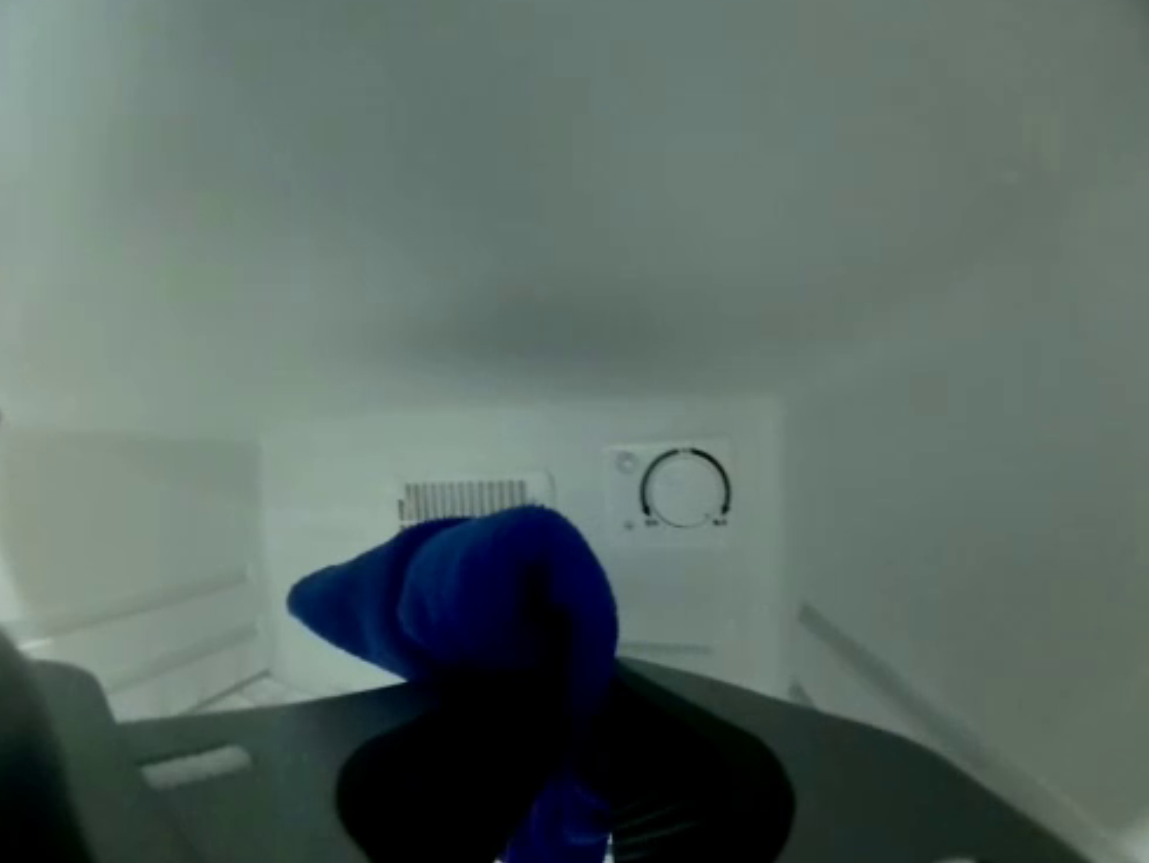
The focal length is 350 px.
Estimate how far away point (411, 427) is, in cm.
19.2
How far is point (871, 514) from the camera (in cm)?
9.8
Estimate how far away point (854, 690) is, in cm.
9.8
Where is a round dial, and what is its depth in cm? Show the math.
Pixel: (683, 491)
Opposite edges: (643, 488), (728, 488)
Apparent size = 728 - 643 = 85 px
Actual size ≈ 4.3 cm
Distance = focal length × actual size / apparent size = 350 × 4.3 / 85 = 17.7 cm
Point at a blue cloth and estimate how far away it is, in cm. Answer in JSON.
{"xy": [507, 592], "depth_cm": 7.5}
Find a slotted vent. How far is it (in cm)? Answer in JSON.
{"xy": [423, 500], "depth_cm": 19.6}
